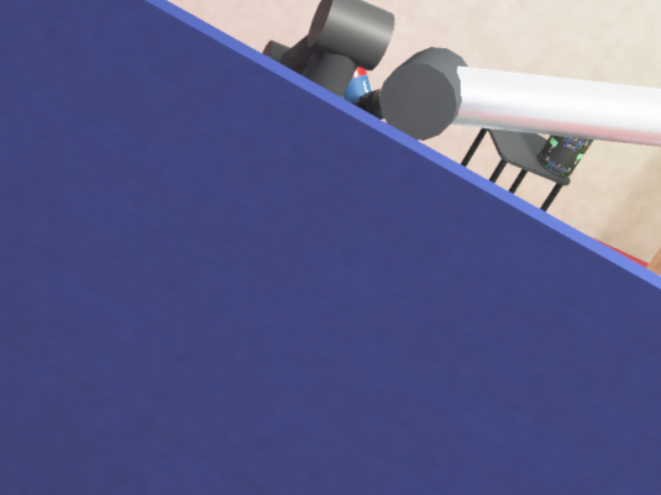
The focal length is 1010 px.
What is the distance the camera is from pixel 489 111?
1.229 m

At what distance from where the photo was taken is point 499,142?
5.704ft

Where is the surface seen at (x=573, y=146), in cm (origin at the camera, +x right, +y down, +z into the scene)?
(40.5, -16.9, 169.6)

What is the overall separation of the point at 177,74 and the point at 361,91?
803 mm

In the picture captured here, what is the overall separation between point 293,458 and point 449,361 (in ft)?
0.503

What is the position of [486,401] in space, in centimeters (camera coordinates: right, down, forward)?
(10.8, 10.7, 70.7)

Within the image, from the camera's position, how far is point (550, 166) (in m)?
1.720

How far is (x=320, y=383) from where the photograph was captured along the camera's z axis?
73.7cm

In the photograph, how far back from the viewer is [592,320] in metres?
0.662

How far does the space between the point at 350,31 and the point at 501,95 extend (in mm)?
208

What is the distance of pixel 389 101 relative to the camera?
1217mm

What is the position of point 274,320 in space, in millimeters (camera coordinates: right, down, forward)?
(-40, 52, 726)

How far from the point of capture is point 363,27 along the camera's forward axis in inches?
45.23

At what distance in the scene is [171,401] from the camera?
2.560 ft

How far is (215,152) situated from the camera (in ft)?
2.251
